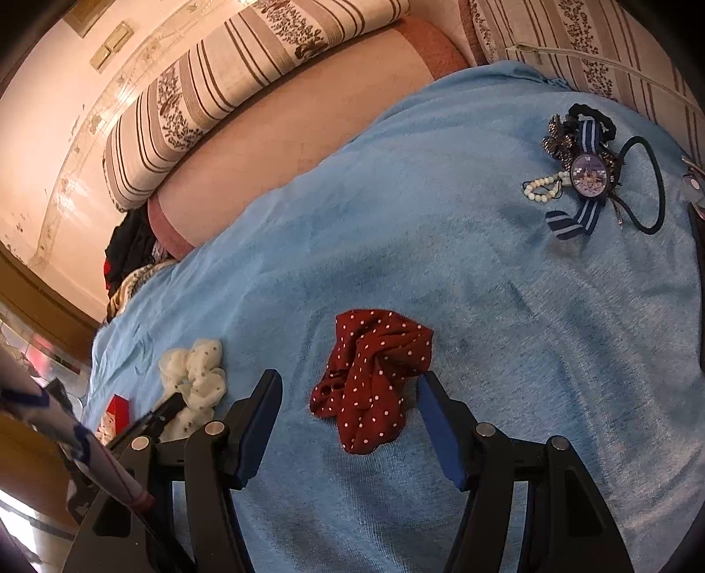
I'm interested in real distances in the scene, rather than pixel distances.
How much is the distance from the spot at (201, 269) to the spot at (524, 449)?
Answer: about 19.2 inches
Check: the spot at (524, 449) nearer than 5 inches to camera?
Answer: yes
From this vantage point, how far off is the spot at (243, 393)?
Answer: about 8.7 inches
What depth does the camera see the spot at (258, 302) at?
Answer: about 10.1 inches
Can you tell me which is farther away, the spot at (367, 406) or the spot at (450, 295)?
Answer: the spot at (450, 295)
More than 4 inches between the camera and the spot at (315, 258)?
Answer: yes
